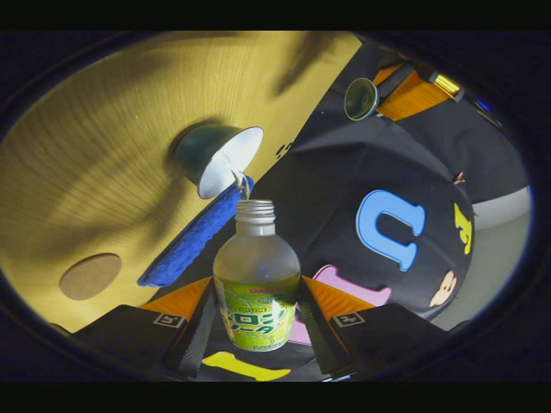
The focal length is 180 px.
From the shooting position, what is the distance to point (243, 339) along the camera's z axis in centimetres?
9.8

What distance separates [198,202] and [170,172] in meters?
0.119

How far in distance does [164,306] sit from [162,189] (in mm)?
127

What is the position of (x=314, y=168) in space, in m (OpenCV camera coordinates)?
(0.145, -0.161, 0.618)

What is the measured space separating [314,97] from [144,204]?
21.25 inches

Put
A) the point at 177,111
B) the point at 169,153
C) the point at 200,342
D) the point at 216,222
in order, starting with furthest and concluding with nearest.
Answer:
the point at 216,222 → the point at 169,153 → the point at 177,111 → the point at 200,342

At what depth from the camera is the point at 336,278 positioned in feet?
1.329

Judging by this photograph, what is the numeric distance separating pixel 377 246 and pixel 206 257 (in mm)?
506

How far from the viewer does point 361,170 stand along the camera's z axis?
0.558 meters

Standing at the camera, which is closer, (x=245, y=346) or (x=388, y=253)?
(x=245, y=346)

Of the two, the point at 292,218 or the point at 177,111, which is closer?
the point at 177,111

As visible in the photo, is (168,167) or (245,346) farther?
(168,167)

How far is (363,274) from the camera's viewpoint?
414mm

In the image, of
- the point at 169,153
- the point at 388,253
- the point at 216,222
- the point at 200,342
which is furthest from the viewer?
the point at 388,253

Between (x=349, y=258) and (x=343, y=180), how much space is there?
31.6 cm

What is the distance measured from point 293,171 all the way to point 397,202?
16.34 inches

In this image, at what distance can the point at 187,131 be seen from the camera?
0.408 feet

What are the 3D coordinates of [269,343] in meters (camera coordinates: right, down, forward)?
(0.000, 0.131, 0.099)

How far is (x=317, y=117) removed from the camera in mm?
564

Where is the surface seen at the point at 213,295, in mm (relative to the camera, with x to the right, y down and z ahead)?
(-45, 75, 107)

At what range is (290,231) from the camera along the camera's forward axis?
47.4cm

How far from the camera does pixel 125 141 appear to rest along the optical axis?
6.9 cm

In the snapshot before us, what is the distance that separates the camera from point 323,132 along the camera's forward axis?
0.577m
